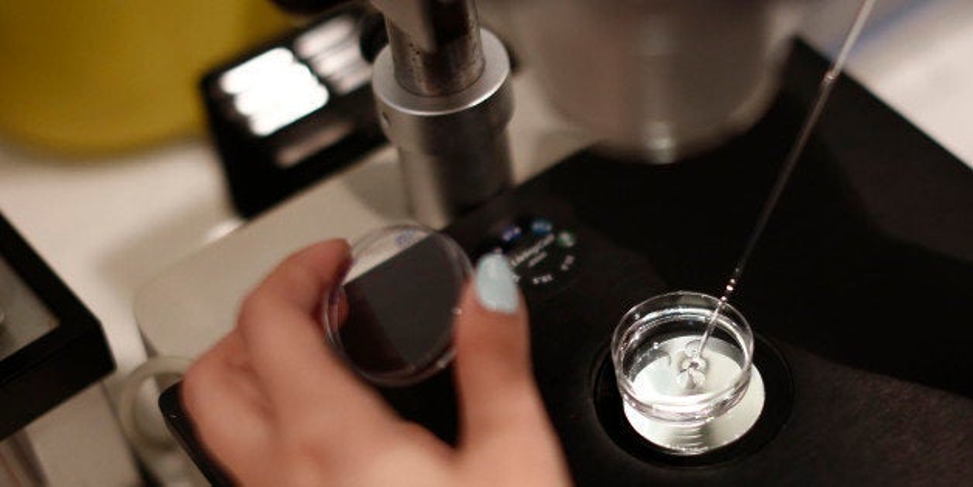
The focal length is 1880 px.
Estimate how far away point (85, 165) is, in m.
0.619
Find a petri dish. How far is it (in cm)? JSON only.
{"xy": [680, 382], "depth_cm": 45.7}
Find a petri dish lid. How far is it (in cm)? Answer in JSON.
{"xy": [398, 304], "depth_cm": 48.2}
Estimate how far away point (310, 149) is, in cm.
56.7
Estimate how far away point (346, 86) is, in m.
0.572
